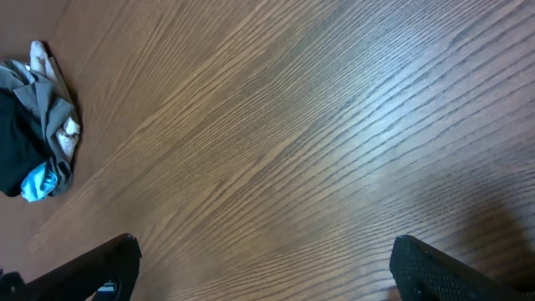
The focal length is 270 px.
(1) If you counted objects on each side of the photo's vertical midline, which side's count, left or right, would include the black cloth at pixel <22, 149>?
(1) right (2) left
Solution: (2)
(2) If one sentence says the black cloth at pixel <22, 149> is not left of centre and another says the black cloth at pixel <22, 149> is not right of centre, which sentence is correct, the second or the first?
(1) the second (2) the first
Solution: (1)
